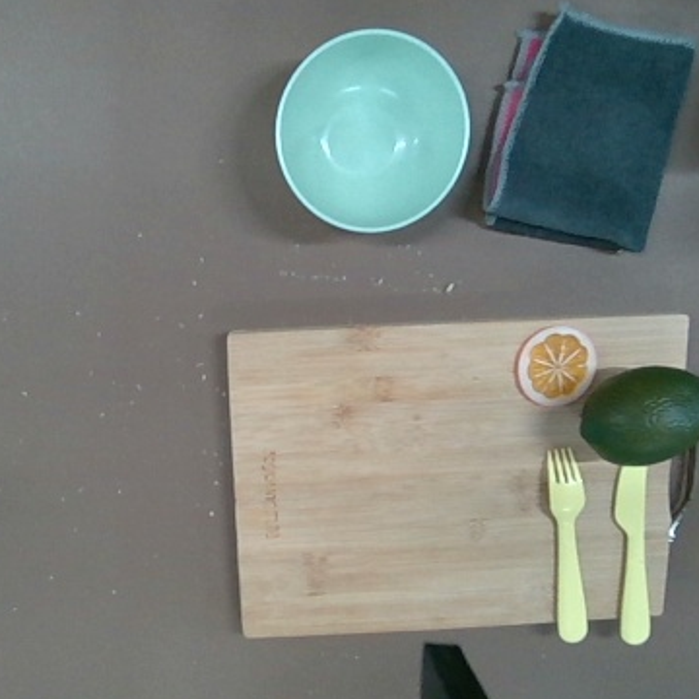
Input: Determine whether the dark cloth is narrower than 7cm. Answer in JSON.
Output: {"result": false}
